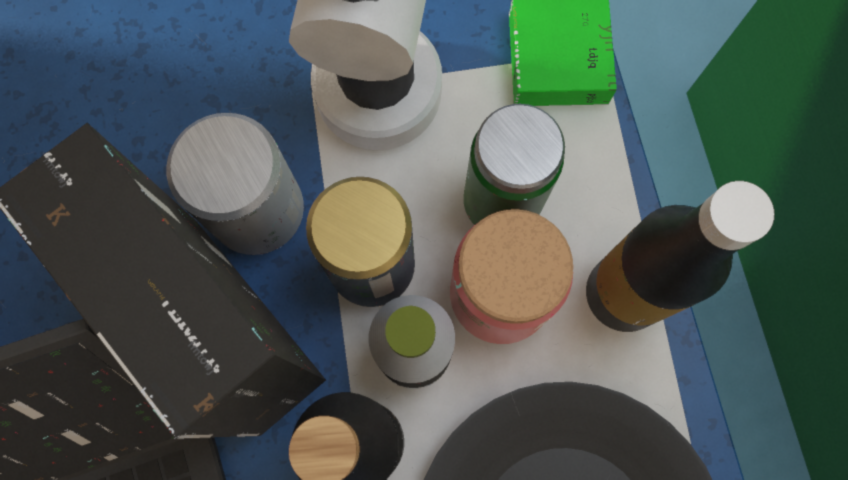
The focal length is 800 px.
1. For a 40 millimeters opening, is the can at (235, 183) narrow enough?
No
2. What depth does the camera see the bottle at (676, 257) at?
434 millimeters
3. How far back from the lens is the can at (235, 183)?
511 millimeters
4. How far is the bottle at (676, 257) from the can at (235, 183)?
274 millimeters
